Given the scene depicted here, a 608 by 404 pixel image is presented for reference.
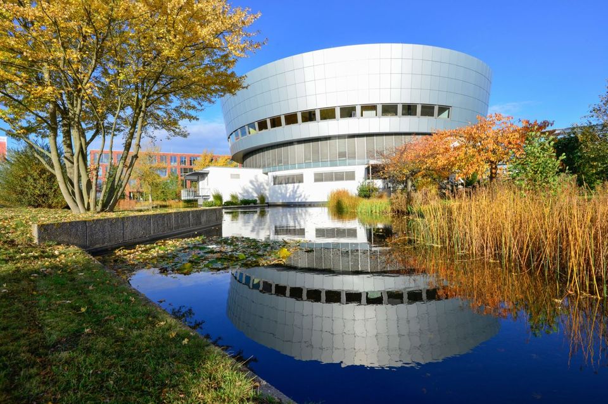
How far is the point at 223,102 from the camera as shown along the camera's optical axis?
47.2 meters

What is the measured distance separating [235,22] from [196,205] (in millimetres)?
20597

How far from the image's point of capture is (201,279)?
581 cm

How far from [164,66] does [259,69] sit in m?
30.1

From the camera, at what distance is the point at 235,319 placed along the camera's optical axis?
4031 millimetres

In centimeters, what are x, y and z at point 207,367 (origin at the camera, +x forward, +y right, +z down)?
(238, -70, 120)

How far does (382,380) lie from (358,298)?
2.03 m

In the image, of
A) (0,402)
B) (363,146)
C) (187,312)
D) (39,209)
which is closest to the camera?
(0,402)

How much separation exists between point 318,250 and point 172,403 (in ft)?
22.3

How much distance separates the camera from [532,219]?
5859mm

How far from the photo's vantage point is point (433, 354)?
10.2 ft

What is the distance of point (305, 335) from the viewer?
3.58 meters

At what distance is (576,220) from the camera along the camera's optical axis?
4695 millimetres

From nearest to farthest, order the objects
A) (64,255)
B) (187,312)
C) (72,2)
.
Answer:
(187,312), (64,255), (72,2)

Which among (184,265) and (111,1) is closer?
(184,265)

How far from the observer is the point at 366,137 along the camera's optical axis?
38.3 metres

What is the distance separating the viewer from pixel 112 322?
10.5 feet

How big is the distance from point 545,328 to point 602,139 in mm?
17867

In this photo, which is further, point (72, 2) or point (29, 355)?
point (72, 2)

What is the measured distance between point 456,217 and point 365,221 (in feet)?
27.6

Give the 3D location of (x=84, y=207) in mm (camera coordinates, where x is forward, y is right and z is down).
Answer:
(12359, -8296, 192)

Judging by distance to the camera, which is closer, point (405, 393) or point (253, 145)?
point (405, 393)

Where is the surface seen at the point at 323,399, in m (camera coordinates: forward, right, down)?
(2.42, 0.14, 1.46)
